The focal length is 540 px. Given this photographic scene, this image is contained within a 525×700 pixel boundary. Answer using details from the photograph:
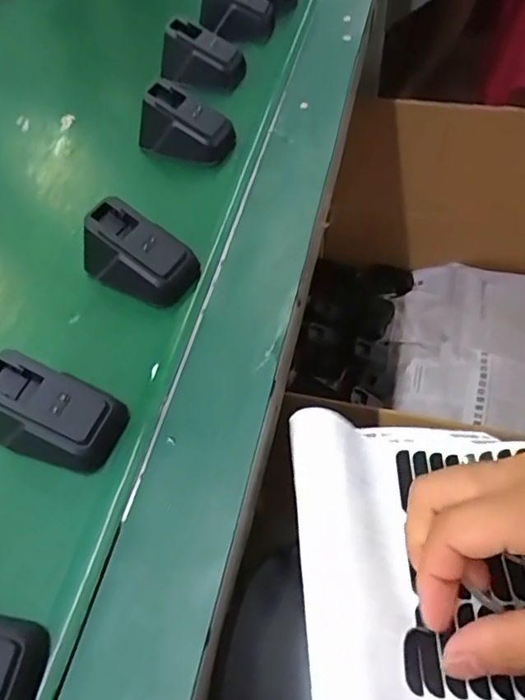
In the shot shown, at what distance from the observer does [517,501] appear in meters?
0.199

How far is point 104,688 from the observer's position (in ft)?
0.731

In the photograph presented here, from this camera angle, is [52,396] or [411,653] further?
[52,396]

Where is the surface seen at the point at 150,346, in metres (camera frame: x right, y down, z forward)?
(-0.066, -0.002, 0.323)

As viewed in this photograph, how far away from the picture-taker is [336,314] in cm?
86.6

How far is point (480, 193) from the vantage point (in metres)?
0.788

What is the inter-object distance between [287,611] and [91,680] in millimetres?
85

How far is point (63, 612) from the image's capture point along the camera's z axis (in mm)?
241

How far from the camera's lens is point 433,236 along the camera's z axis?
868 millimetres

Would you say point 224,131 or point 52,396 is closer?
point 52,396

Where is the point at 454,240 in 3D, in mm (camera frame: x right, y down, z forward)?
(305, -174, 863)

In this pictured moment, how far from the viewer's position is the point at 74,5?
3.338 ft

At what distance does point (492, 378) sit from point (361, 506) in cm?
56.4

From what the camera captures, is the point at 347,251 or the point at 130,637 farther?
the point at 347,251

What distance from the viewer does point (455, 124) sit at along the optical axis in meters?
0.704

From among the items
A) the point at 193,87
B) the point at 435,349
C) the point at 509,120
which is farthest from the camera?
the point at 435,349

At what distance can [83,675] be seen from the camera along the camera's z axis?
22.6cm

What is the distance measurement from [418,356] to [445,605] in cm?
62.6

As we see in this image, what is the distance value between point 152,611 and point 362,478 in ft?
0.382

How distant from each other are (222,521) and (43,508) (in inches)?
3.73

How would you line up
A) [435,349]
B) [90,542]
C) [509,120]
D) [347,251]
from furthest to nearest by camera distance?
[347,251], [435,349], [509,120], [90,542]

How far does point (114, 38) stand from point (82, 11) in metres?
0.084

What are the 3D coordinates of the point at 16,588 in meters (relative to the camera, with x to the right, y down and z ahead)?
(-0.113, 0.109, 0.248)
